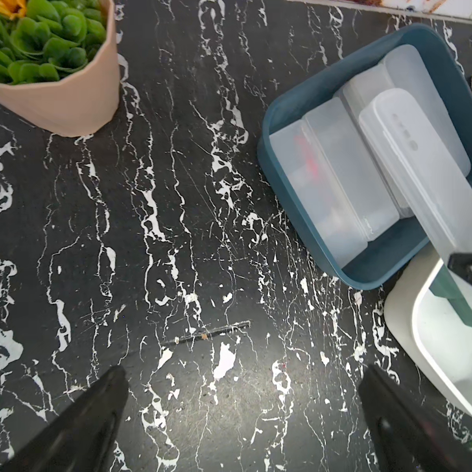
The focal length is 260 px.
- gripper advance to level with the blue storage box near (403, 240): 25.3 cm
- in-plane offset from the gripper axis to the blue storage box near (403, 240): 21.4 cm right and 8.6 cm down
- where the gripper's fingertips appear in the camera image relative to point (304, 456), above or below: above
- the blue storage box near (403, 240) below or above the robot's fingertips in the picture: above
